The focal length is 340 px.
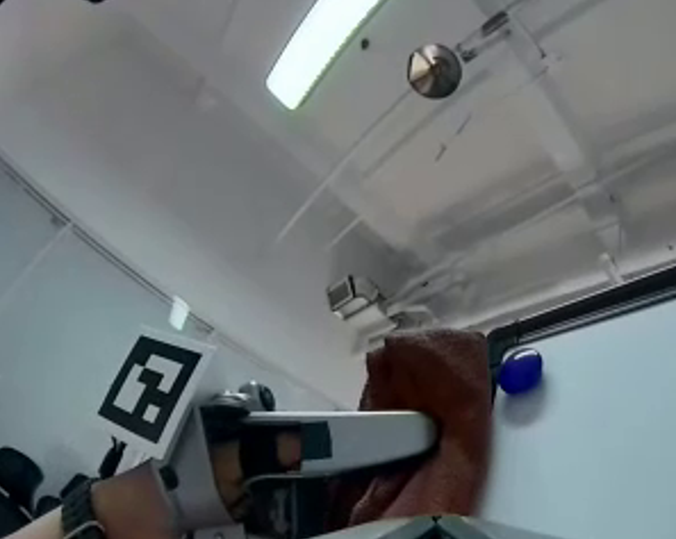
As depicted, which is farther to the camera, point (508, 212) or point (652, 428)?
point (508, 212)

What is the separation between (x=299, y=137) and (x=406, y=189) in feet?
2.998

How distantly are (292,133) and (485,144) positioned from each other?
4.735ft

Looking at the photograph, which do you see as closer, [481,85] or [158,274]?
[481,85]

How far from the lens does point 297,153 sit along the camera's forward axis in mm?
2848

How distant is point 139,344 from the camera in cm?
20.3

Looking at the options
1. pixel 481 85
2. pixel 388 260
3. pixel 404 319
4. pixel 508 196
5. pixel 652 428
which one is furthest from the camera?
pixel 388 260

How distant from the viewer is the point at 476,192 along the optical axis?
231.3cm

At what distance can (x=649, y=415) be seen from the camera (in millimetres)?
88

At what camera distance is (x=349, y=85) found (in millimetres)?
2260

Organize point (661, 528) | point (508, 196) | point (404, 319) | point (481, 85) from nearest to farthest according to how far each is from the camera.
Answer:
point (661, 528) < point (481, 85) < point (508, 196) < point (404, 319)

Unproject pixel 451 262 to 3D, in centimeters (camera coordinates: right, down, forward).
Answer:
(78.2, -6.6, 233.6)

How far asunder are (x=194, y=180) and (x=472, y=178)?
201.0 centimetres

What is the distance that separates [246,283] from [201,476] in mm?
2515

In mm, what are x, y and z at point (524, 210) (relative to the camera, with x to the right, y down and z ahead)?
(1243, -457, 2161)

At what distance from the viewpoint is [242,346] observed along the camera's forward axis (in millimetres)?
2402

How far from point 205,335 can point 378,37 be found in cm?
212.4

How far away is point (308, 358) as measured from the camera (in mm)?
2597

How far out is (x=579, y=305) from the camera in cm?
16.0

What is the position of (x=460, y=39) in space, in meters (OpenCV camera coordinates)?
(0.591, -1.304, 1.734)

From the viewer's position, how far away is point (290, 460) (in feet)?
0.543

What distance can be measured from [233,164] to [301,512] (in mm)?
2991

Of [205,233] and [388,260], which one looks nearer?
[205,233]
